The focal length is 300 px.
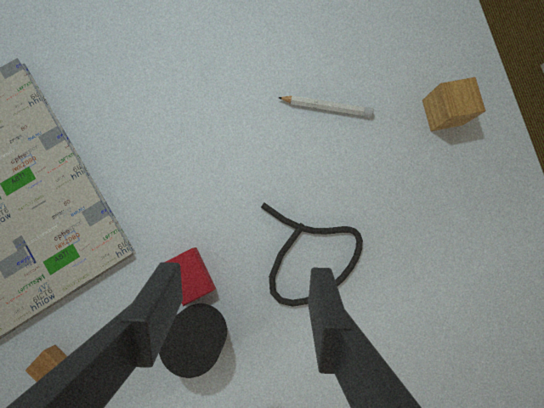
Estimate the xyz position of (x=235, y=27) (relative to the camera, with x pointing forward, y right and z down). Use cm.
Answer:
(33.0, -4.0, -19.1)

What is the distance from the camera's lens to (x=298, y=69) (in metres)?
0.324

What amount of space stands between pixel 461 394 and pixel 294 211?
23.0 cm

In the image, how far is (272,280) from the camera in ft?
0.947

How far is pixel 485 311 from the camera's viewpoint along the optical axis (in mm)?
294

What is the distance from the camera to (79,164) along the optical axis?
297 mm

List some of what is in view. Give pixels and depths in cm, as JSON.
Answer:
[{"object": "cube", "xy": [453, 104], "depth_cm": 28.4}, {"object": "pencil", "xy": [329, 105], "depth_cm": 31.0}, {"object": "book", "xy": [46, 208], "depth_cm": 29.1}, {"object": "cylinder", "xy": [194, 341], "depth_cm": 25.1}, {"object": "block", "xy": [193, 275], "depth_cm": 27.7}]

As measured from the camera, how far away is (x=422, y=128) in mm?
317

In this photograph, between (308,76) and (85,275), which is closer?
(85,275)

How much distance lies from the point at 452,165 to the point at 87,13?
42.0 centimetres

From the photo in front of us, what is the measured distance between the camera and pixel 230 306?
0.291m

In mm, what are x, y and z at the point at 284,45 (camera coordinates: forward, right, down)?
(328, 13, -171)

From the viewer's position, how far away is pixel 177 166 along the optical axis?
12.15 inches

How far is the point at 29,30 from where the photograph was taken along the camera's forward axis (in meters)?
0.326

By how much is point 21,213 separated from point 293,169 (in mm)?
265

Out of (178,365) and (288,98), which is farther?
(288,98)

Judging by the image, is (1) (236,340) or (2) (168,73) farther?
(2) (168,73)

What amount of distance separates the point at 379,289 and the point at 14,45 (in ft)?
1.493
